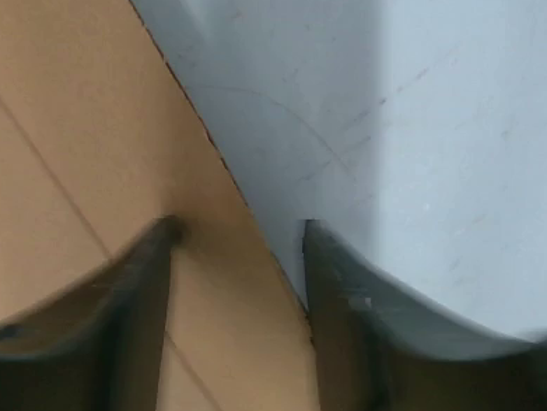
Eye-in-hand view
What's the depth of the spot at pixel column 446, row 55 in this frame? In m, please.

About 0.144 meters.

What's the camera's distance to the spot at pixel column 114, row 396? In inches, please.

About 2.8 inches.

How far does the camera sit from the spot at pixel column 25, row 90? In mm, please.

About 148 millimeters.

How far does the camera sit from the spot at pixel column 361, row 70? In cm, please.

About 14.7 centimeters.

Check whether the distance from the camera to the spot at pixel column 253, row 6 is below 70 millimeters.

No.

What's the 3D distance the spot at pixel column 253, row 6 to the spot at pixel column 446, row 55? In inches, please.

About 2.1 inches.

